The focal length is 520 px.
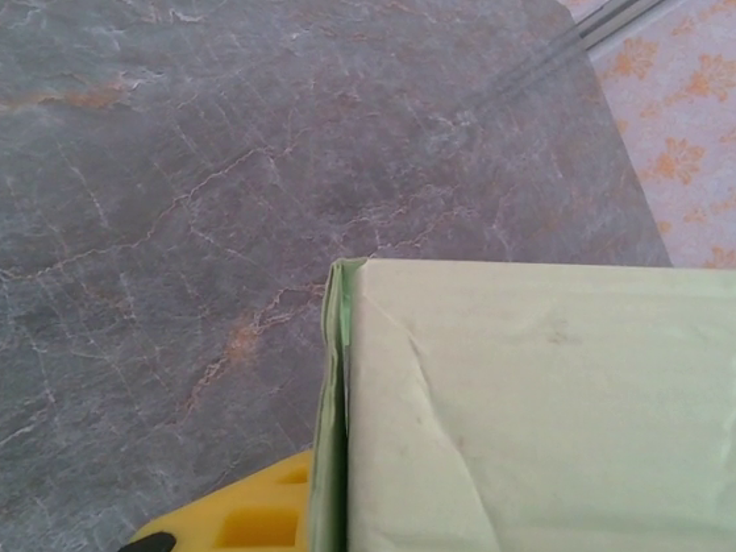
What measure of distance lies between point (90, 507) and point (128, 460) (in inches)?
0.60

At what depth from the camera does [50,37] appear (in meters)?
0.17

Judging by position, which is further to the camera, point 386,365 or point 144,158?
point 144,158

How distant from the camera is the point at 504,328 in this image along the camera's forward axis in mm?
61

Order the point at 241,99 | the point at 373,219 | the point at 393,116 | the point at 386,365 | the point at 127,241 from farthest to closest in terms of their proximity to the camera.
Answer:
the point at 393,116 > the point at 373,219 > the point at 241,99 > the point at 127,241 > the point at 386,365

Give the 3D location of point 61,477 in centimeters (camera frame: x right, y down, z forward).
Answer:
(-8.2, 5.4, 13.3)

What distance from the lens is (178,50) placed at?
209mm

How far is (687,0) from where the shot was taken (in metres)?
0.62

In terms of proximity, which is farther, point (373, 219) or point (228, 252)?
point (373, 219)

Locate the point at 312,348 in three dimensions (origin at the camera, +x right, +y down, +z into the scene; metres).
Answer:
(-0.022, 0.029, 0.206)

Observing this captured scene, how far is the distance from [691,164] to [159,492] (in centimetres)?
67.8

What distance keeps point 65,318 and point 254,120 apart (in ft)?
0.39

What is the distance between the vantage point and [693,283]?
65 millimetres

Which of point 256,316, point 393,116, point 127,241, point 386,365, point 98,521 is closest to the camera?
point 386,365

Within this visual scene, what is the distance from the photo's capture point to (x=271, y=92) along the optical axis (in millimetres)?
238

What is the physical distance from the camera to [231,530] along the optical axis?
0.07 m

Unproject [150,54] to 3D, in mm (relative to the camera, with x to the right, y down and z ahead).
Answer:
(-85, -86, 198)

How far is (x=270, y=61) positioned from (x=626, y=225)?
414 mm

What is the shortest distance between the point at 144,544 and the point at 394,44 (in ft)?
1.07

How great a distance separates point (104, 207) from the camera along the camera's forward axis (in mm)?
166

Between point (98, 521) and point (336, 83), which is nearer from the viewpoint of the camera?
point (98, 521)

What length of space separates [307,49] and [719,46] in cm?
56.4

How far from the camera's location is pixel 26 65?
0.537 feet
